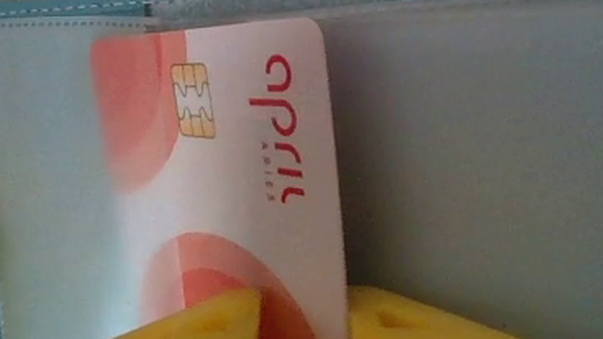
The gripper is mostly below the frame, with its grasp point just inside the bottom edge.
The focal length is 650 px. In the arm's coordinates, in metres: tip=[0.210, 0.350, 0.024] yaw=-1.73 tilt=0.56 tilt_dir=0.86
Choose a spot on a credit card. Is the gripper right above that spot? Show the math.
Credit card: at (210, 162)
Where the gripper would land: (303, 325)
Gap right in the image ≈ -0.013 m
Gap up in the image ≈ 0.023 m
Image right, in the arm's axes = (cos(yaw), sin(yaw)) = (cos(-1.73), sin(-1.73)) = (-0.159, -0.987)
Image up, in the arm's axes = (-sin(yaw), cos(yaw)) = (0.987, -0.159)
Move = gap right × image right + gap up × image up = -0.013 × (-0.159, -0.987) + 0.023 × (0.987, -0.159) = (0.025, 0.009) m
Target = tip + move = (0.210, 0.350) + (0.025, 0.009) = (0.235, 0.359) m
Length of the move = √(0.025² + 0.009²) = 0.027 m
Lined up (within 0.02 m)? 0.027 ≥ 0.02, so no
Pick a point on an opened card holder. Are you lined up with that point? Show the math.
Opened card holder: at (520, 162)
Where the gripper would land: (303, 325)
Gap right in the image ≈ 0.029 m
Gap up in the image ≈ 0.027 m
Image right, in the arm's axes = (cos(yaw), sin(yaw)) = (cos(-1.73), sin(-1.73)) = (-0.159, -0.987)
Image up, in the arm's axes = (-sin(yaw), cos(yaw)) = (0.987, -0.159)
Move = gap right × image right + gap up × image up = 0.029 × (-0.159, -0.987) + 0.027 × (0.987, -0.159) = (0.022, -0.033) m
Target = tip + move = (0.210, 0.350) + (0.022, -0.033) = (0.232, 0.317) m
Length of the move = √(0.022² + (-0.033)²) = 0.040 m
Lined up (within 0.02 m)? 0.040 ≥ 0.02, so no
